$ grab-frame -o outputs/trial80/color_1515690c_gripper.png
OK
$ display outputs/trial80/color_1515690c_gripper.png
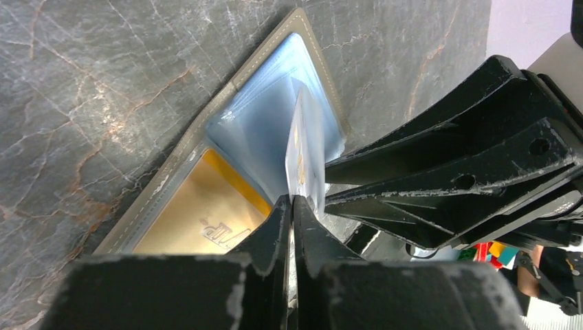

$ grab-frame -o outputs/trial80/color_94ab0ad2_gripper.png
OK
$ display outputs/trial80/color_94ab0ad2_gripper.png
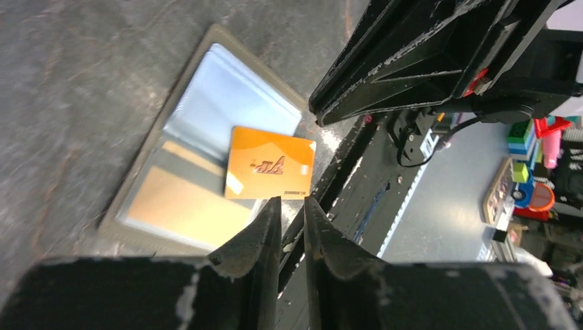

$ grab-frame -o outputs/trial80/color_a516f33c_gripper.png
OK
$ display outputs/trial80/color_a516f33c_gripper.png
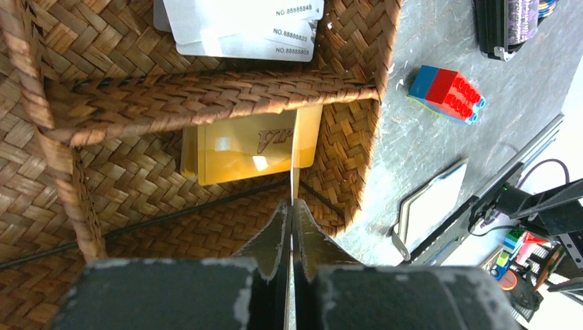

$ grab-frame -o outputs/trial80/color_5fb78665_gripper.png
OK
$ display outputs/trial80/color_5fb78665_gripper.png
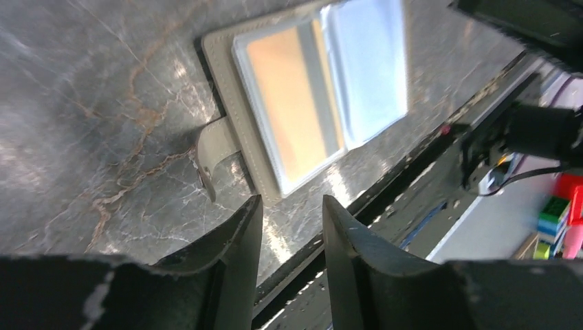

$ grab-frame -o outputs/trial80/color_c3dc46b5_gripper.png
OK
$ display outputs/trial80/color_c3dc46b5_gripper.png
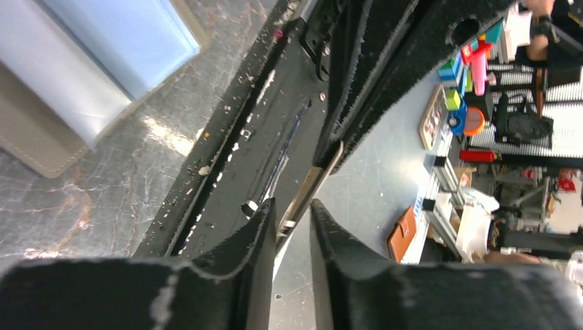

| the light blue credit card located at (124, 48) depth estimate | 20.3 cm |
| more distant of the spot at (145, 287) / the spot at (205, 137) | the spot at (205, 137) |
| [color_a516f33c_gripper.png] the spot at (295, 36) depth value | 17.7 cm |
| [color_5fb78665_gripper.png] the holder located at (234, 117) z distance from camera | 16.4 cm |
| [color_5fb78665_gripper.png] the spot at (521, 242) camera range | 59.9 cm |
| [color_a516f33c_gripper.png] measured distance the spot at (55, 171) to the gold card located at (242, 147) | 10.6 cm |
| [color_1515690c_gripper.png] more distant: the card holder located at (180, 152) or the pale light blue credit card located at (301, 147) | the pale light blue credit card |
